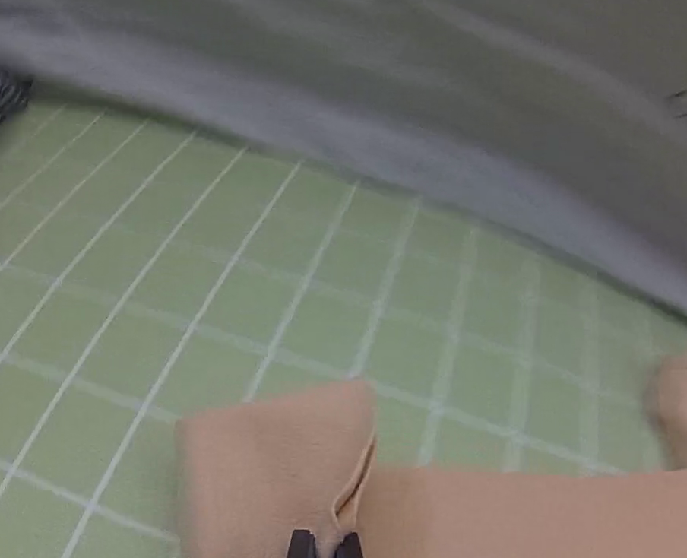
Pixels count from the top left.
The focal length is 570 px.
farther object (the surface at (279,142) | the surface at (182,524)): surface at (279,142)
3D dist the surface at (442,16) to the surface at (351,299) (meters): 0.16
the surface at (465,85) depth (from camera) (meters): 0.31
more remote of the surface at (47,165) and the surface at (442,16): surface at (47,165)
